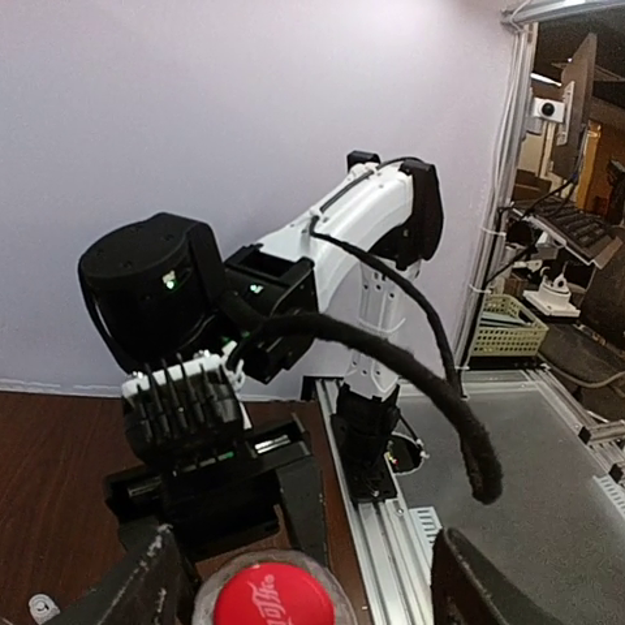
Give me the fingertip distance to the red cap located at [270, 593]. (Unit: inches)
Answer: 0.5 in.
